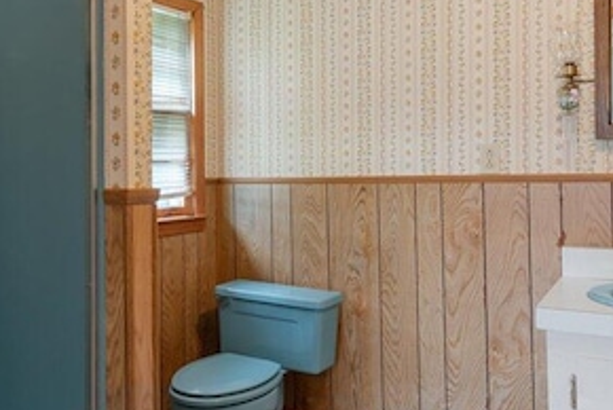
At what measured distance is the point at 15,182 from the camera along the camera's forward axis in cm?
133

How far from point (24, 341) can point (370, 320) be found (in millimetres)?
1599

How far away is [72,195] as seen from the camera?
4.12 feet

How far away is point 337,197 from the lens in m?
2.70

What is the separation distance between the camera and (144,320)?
1274mm

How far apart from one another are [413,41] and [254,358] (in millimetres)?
1497

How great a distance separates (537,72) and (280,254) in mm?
1340

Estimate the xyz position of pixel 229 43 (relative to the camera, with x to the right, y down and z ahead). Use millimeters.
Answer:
(-404, -830, 2936)

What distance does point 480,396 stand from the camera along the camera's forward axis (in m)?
2.45

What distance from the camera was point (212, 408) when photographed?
6.80ft

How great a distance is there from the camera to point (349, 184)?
2.67 m

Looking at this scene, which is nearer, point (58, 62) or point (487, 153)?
point (58, 62)

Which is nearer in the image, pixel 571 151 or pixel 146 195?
pixel 146 195

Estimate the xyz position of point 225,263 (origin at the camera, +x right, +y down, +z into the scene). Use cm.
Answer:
(-43, 29, 299)

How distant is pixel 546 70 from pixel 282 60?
114 centimetres

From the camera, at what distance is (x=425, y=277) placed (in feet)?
8.26

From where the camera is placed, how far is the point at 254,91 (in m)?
2.90

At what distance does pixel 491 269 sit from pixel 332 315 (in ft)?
2.18

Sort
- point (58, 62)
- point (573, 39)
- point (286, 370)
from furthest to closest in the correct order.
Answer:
point (286, 370), point (573, 39), point (58, 62)

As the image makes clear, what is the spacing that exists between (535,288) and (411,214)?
0.53m

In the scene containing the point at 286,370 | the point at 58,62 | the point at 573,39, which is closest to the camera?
the point at 58,62

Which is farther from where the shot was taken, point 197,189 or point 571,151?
point 197,189

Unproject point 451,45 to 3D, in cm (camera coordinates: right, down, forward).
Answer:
(57, -65, 242)
